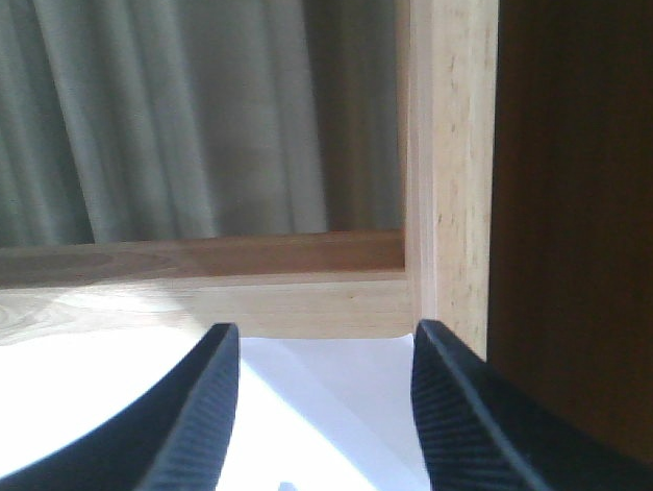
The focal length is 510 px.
<question>Point x=453, y=181: less than 30 centimetres from camera? (yes/no)</question>
<answer>yes</answer>
<question>Point x=36, y=55: less than 30 centimetres from camera? (yes/no)</question>
<answer>no</answer>
<question>Point x=454, y=111: less than 27 centimetres from camera? (yes/no)</question>
<answer>yes</answer>
